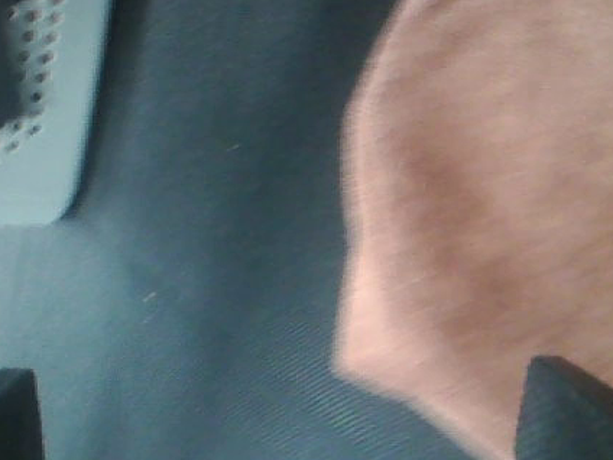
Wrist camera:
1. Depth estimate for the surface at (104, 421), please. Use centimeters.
35.2 centimeters or so.
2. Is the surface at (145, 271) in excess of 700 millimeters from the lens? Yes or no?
no
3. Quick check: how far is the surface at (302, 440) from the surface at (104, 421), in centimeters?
Around 14.6 centimeters, point to point.
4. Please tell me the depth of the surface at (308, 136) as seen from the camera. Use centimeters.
About 24.7 centimeters from the camera.
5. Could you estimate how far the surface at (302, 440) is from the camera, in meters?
I'd estimate 0.246 meters.
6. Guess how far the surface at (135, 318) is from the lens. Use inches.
Depth: 13.1 inches.
